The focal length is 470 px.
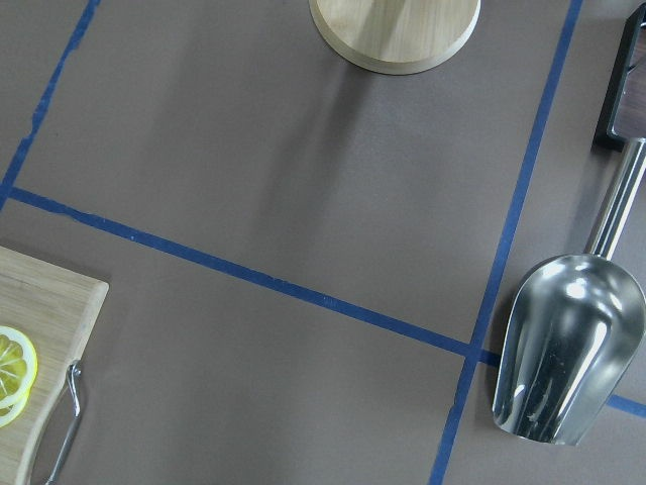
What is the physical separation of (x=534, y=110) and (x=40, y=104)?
419 millimetres

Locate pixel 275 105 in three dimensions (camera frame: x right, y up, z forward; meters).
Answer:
(-0.042, 0.115, 0.396)

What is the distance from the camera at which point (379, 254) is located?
0.38 m

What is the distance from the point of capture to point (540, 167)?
39.6 cm

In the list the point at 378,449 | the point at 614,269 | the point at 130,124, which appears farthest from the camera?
the point at 130,124

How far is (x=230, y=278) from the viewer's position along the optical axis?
0.37 metres

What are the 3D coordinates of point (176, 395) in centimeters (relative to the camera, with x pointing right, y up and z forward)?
(-11.4, -11.9, 36.0)

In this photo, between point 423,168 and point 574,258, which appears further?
point 423,168

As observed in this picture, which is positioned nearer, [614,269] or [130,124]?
[614,269]

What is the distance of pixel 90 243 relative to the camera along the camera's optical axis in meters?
0.37

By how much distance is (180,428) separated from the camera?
0.36 m

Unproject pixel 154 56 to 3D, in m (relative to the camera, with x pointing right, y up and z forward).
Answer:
(-0.145, 0.158, 0.399)

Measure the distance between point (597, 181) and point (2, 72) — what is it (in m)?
0.51

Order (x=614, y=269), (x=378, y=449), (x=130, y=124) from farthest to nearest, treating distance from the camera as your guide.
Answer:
(x=130, y=124)
(x=378, y=449)
(x=614, y=269)

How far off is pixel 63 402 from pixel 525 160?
1.371ft

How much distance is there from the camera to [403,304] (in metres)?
0.38

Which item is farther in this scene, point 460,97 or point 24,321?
point 460,97

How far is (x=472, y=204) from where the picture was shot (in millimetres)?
389

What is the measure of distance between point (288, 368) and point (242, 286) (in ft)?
0.24

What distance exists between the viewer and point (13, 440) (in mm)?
335

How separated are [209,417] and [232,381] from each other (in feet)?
0.10

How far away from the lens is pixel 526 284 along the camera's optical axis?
0.35 metres

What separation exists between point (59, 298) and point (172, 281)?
0.270 feet
